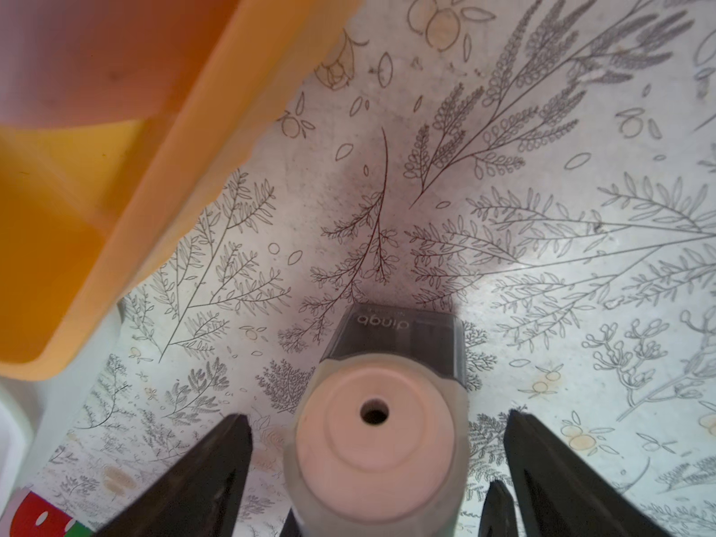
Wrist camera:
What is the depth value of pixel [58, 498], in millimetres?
The distance from the camera to pixel [58, 498] is 453 mm.

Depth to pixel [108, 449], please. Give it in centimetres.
The estimated depth of pixel [108, 449] from the camera is 32.9 cm.

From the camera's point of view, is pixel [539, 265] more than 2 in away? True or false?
true

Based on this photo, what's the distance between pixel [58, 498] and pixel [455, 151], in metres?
In the real scene, pixel [58, 498] and pixel [455, 151] are separated by 0.664 m, point to point.

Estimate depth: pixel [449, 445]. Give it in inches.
From the viewpoint of this photo, pixel [449, 445] is 3.5 in away.

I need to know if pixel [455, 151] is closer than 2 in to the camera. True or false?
false

